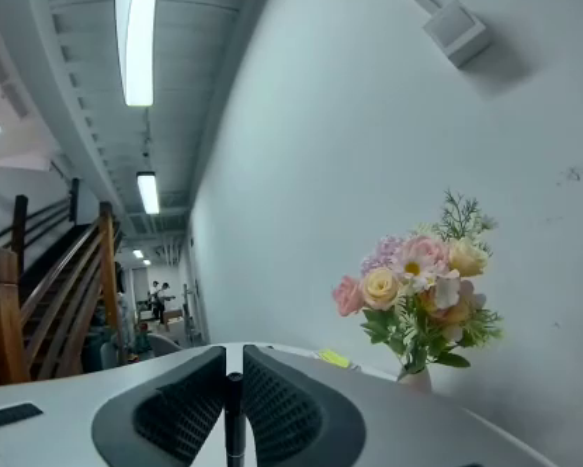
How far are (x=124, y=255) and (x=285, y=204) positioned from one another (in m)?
4.06

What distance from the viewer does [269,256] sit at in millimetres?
976

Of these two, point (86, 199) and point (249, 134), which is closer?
point (249, 134)

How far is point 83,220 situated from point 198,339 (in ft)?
13.05

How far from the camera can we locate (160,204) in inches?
120.82

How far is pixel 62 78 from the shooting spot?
724 mm

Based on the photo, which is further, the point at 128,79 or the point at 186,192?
the point at 186,192

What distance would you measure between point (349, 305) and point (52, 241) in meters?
5.26

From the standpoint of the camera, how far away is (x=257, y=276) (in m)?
1.11

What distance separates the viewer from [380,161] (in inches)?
18.79

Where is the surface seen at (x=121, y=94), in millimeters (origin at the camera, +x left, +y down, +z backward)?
(1317, -1197, -1215)

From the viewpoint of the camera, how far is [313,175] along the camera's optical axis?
0.67 m

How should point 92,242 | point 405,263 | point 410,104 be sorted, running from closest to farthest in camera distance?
point 405,263 → point 410,104 → point 92,242

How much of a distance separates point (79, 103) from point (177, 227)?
285.7cm

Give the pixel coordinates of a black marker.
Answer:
(233, 433)

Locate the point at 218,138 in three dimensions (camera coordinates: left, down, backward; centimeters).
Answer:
(54.6, -76.3, -153.8)

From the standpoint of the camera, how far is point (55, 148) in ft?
7.14

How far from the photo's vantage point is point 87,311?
4.947 ft
